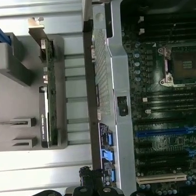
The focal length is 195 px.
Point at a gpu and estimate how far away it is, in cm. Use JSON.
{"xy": [48, 111], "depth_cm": 28.0}
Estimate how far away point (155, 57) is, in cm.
33.9
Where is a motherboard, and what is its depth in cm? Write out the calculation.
Position in the image: (179, 111)
Edge pixels: (179, 13), (190, 187)
Span in the image = √((190 − 179)² + (187 − 13)²) = 174 px
Real span ≈ 30.9 cm
Depth = focal length × real span ÷ span in the image = 195 × 30.9 ÷ 174 = 34.6 cm
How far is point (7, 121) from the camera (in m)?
0.353
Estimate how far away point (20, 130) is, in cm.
35.3
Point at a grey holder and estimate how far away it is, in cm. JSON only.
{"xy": [12, 86], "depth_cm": 35.2}
